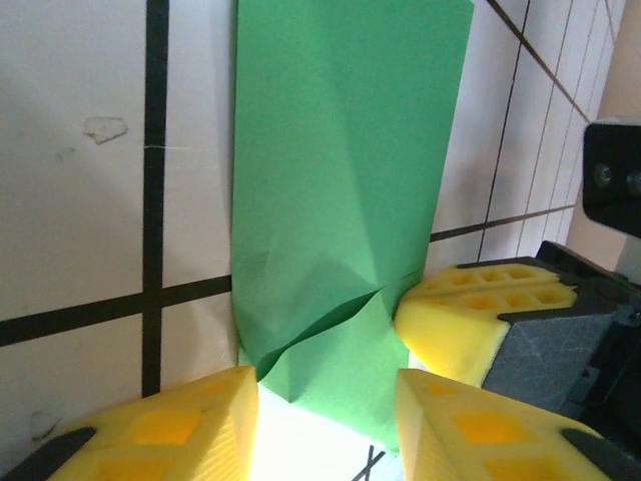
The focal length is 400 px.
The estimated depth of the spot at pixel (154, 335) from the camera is 3 inches.
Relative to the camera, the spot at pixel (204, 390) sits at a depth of 3 inches.
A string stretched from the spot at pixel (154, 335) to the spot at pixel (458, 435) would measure 2 inches.
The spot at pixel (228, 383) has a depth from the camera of 3 inches.
